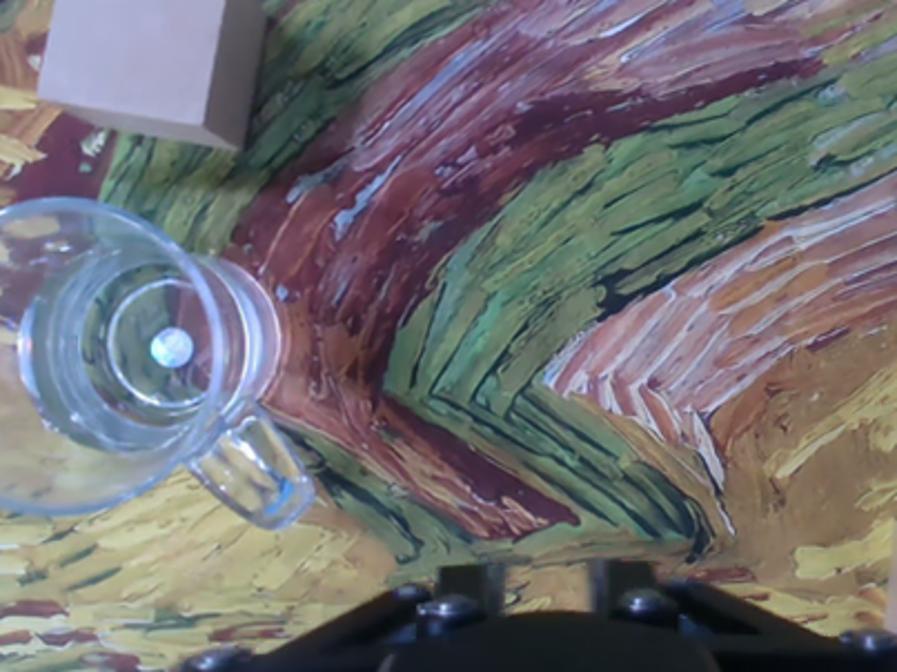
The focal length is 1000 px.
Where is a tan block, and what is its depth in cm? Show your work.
Position in the image: (161, 21)
Edge pixels: (52, 24), (257, 63)
Size in pixels = sqrt((257 - 52)^2 + (63 - 24)^2) = 209 px
True size ≈ 7.5 cm
Depth = focal length * true size / size in pixels = 1000 * 7.5 / 209 = 35.9 cm
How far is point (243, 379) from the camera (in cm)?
32.6
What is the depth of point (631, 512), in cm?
43.0
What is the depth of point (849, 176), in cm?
44.0
